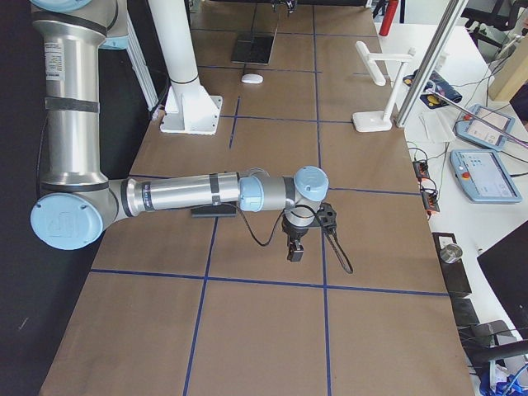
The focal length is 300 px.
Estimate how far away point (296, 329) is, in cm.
93.3
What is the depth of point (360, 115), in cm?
145.2
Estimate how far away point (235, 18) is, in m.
2.053
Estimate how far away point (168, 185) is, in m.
0.745
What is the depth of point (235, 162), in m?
1.318
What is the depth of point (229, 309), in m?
0.965
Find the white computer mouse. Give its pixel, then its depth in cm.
(252, 78), 163.0 cm
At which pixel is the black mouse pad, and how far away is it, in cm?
(212, 210), 115.1 cm
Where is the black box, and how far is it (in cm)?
(454, 275), 106.9 cm
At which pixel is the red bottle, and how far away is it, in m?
(390, 11), 1.994 m
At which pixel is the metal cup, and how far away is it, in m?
(450, 253), 1.083 m
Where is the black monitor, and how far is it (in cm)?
(506, 265), 89.8 cm
